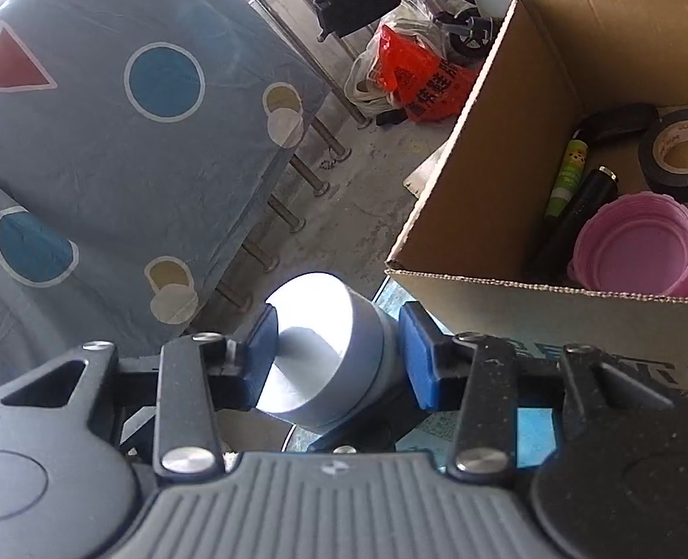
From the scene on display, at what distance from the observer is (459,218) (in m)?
0.251

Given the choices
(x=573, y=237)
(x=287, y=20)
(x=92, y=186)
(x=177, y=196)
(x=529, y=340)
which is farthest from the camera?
(x=287, y=20)

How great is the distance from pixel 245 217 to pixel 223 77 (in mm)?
401

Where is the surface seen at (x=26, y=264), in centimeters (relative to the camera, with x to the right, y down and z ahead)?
(-74.8, -0.8, 100.9)

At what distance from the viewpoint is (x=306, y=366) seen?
136mm

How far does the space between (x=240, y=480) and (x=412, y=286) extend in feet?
0.566

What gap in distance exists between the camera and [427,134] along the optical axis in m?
1.391

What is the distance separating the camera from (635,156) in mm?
294

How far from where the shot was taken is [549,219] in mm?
311

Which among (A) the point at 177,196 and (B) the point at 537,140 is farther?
(A) the point at 177,196

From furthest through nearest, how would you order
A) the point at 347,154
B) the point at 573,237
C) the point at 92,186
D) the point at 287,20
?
1. the point at 347,154
2. the point at 287,20
3. the point at 92,186
4. the point at 573,237

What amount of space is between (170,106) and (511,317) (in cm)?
121.4

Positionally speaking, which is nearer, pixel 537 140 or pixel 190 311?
pixel 537 140

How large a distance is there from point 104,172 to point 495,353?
4.007 ft

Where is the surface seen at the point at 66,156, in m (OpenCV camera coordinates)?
(-0.669, -0.275, 1.043)

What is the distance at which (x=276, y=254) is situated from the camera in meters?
1.502

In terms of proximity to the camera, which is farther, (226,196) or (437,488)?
(226,196)

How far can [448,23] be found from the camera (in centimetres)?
136.2

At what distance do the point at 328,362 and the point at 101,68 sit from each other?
1.233 meters

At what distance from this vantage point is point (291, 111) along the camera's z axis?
56.55 inches

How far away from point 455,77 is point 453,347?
1.311 m

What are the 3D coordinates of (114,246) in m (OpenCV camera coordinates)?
(-0.570, -0.066, 1.153)

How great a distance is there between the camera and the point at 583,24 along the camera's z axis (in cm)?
27.7
